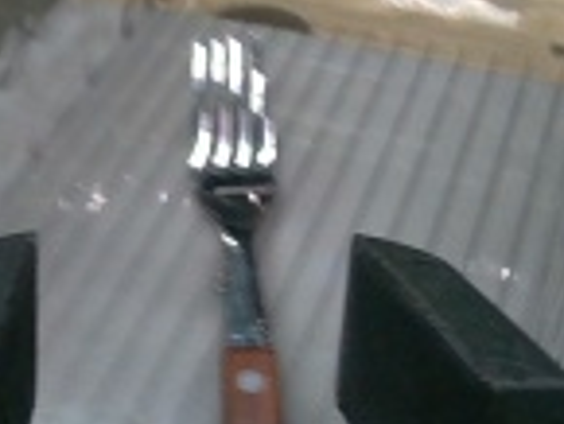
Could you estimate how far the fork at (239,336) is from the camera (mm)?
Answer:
210 mm
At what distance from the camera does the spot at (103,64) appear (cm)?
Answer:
28.7 cm
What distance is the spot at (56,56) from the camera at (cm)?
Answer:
25.4 cm
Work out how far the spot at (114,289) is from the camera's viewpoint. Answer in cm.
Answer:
22.7 cm
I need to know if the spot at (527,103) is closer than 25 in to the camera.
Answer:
Yes
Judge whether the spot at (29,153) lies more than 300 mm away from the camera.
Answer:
No
